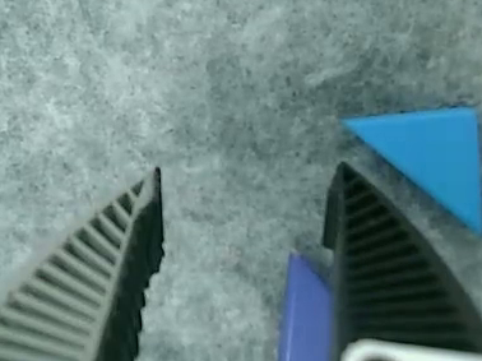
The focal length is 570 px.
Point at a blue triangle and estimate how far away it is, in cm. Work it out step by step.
Pixel: (432, 146)
Endpoints: (411, 178), (468, 108)
Span in the image = sqrt((468 - 411)^2 + (178 - 108)^2) = 90 px
Physical span ≈ 2.3 cm
Depth = focal length * physical span / span in the image = 570 * 2.3 / 90 = 14.6 cm
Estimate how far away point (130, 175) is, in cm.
16.1
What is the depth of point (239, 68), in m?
0.158
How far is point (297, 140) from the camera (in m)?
0.157
